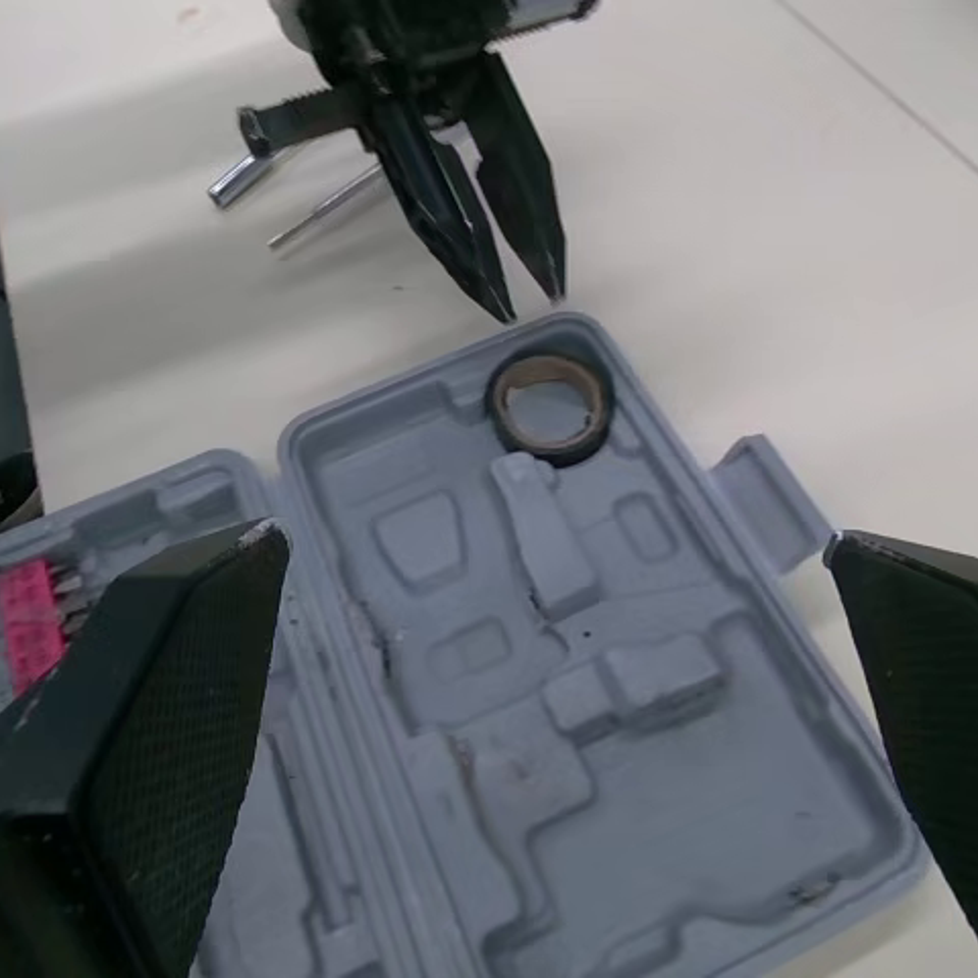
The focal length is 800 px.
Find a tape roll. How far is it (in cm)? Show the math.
Pixel: (553, 382)
Edge pixels: (490, 408), (610, 408)
Size in pixels = 610 − 490 = 120 px
Physical size ≈ 4.0 cm
Depth = focal length × physical size / size in pixels = 800 × 4.0 / 120 = 26.7 cm
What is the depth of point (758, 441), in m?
0.231
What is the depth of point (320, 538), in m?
0.248
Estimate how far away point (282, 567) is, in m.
0.100
